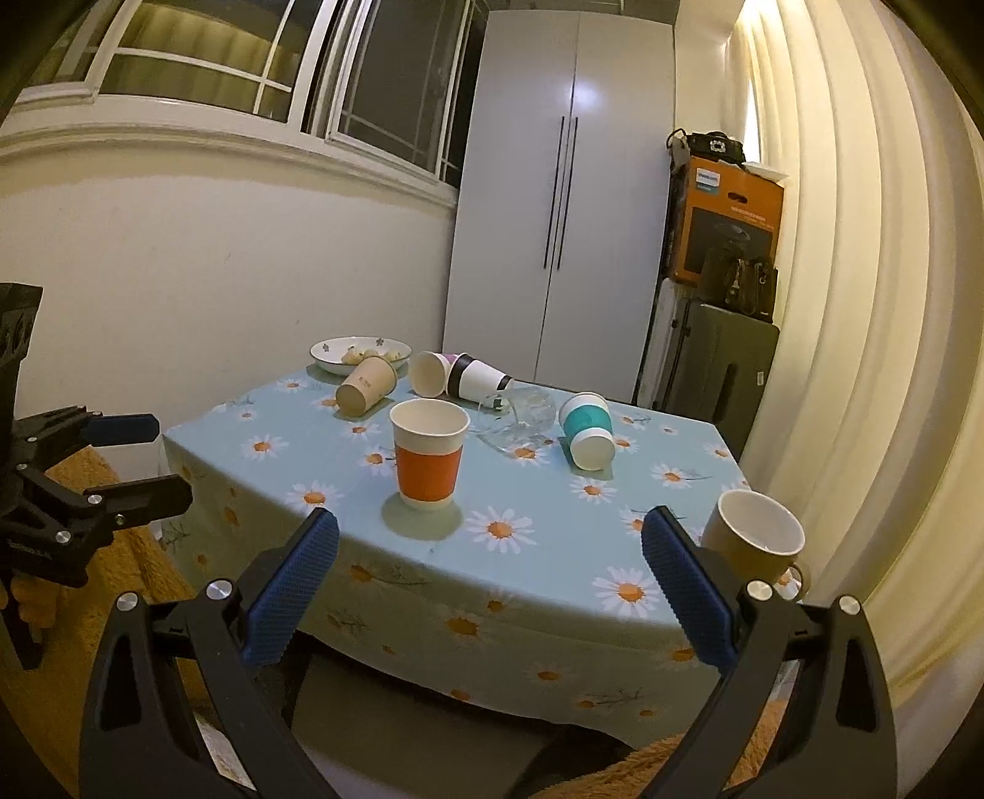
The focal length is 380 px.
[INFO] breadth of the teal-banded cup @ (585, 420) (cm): 6
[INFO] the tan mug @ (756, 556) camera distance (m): 0.23
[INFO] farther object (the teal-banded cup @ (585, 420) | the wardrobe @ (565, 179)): wardrobe
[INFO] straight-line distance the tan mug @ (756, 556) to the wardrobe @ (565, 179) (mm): 1747
